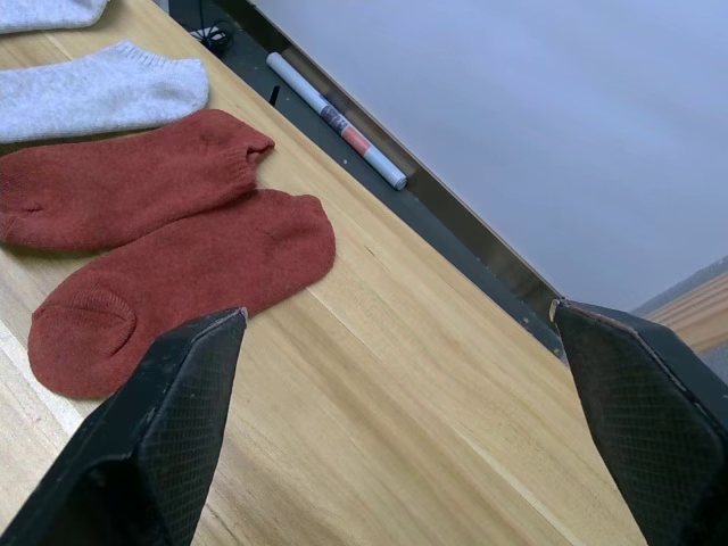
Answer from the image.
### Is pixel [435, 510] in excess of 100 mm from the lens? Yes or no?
yes

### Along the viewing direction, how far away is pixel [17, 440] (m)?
about 0.209 m

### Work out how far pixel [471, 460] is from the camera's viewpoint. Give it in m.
about 0.261 m

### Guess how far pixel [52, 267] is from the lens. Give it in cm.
about 25.8 cm

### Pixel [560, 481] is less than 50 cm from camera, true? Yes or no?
yes

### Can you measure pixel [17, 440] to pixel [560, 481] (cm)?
about 29.6 cm

